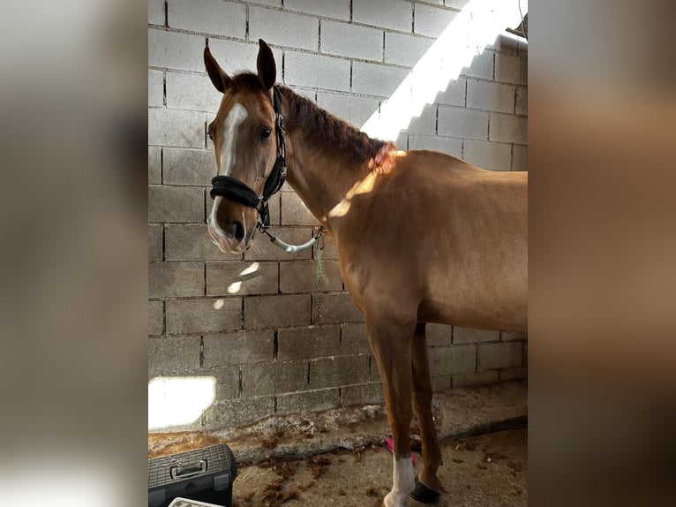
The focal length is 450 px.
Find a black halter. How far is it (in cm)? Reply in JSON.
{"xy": [271, 182], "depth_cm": 167.5}
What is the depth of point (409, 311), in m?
1.619
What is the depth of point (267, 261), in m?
2.363
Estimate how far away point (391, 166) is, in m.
1.772
